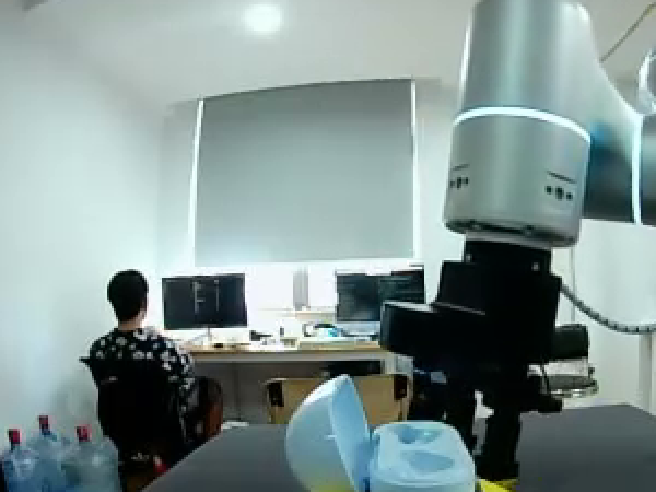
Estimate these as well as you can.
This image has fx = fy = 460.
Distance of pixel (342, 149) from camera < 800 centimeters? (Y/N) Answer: Y
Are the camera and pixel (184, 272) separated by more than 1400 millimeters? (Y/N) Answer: Y
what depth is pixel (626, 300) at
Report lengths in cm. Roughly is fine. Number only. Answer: 246
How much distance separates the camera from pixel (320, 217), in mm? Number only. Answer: 2991
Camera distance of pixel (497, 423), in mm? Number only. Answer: 277
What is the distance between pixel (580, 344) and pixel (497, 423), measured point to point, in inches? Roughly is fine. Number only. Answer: 75
